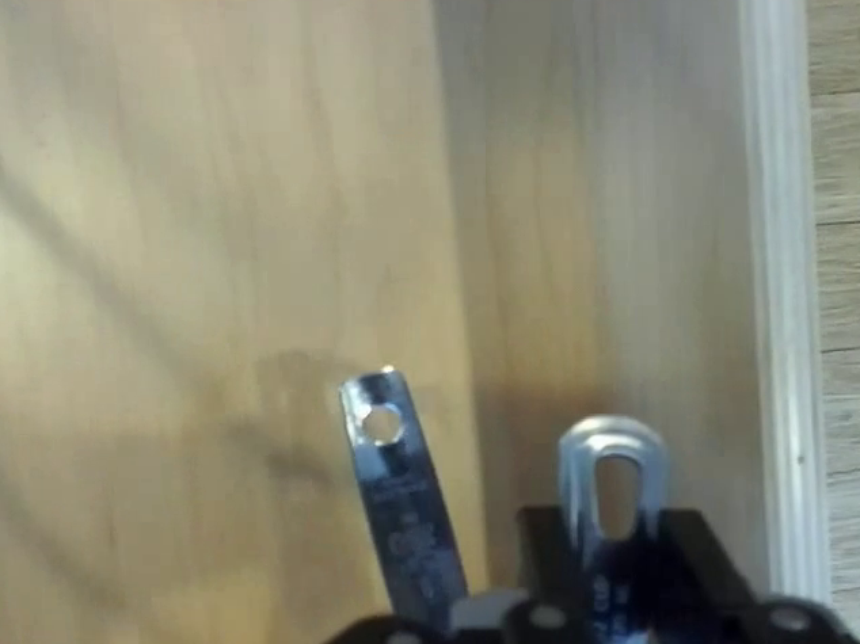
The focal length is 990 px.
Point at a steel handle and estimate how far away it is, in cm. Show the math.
Pixel: (408, 522)
Edges: (365, 512), (441, 492)
Size in the image = √((441 - 365)² + (512 - 492)²) = 79 px
Real size ≈ 1.7 cm
Distance from the camera = focal length · real size / size in the image = 990 · 1.7 / 79 = 21.3 cm
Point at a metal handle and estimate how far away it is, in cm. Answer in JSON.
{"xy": [581, 479], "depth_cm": 16.9}
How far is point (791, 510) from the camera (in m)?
0.18
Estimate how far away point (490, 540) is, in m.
0.26
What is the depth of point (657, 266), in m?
0.22
